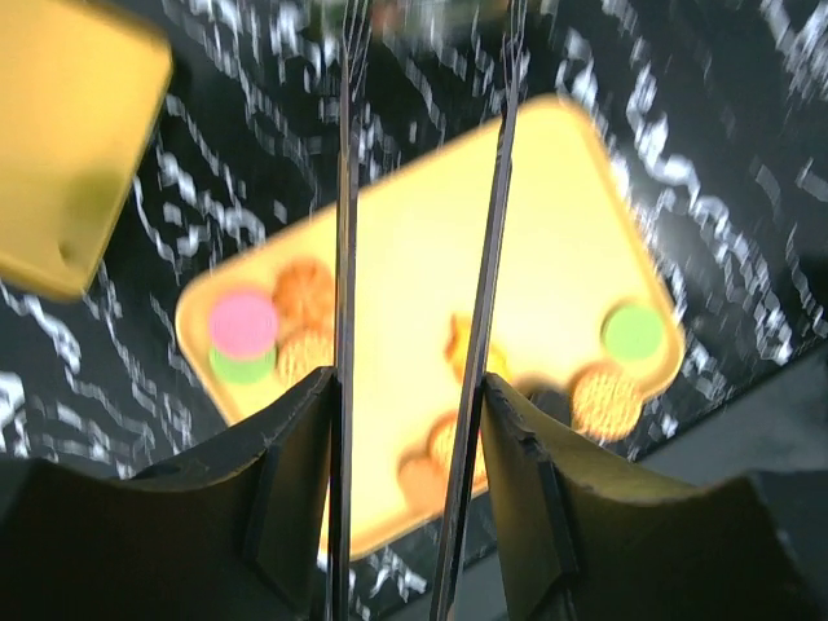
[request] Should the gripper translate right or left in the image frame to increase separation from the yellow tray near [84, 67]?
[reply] right
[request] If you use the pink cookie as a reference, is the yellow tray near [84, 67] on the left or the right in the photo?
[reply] left
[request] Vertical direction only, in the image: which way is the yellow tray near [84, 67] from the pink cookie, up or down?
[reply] up
